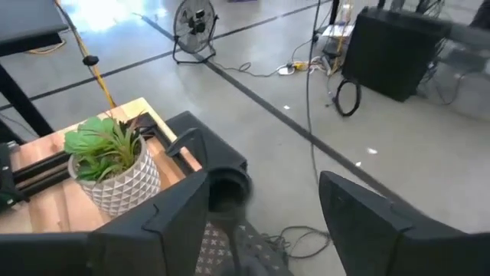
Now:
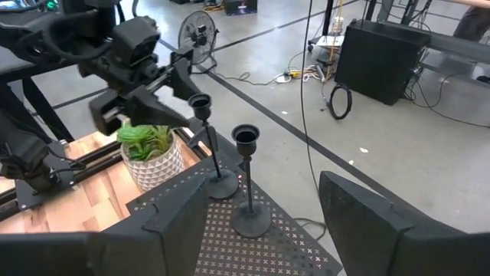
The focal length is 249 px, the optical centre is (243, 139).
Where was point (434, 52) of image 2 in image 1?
[453, 45]
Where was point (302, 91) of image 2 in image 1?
[307, 84]
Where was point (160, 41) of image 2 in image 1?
[156, 26]
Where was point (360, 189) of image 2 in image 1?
on the gripper
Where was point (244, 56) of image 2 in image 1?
[246, 45]
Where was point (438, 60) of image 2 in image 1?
[456, 53]
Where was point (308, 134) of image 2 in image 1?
[313, 132]
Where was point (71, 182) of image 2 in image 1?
[10, 201]
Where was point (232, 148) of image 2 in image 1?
[227, 148]
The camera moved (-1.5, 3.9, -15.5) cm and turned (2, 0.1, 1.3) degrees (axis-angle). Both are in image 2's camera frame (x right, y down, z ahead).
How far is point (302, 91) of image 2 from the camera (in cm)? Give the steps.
Same point in image 1: (307, 84)
Lens distortion: small
With the camera's turn undone = (307, 84) rotated by (-2, -0.1, -1.3) degrees = (305, 92)
Shift in x = 305 - 302 = 3 px, too small to triangulate
Depth by eye ~ 246.3 cm
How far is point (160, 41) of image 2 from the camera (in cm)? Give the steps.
Same point in image 1: (156, 26)
Lens distortion: small
With the camera's turn undone = (156, 26) rotated by (-2, -0.1, -1.3) degrees = (154, 38)
Shift in x = 154 - 160 = -6 px, too small to triangulate
Depth by eye ~ 332.5 cm
